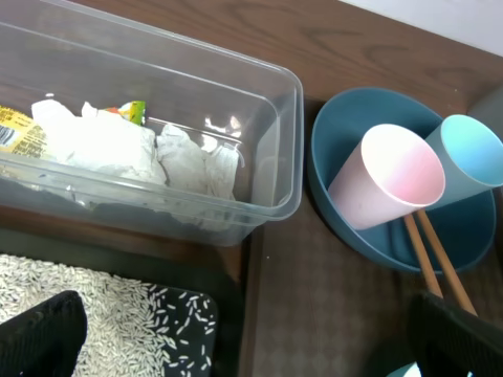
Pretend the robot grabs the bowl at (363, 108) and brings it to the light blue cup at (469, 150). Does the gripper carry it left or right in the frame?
right
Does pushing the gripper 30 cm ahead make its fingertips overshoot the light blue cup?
Yes
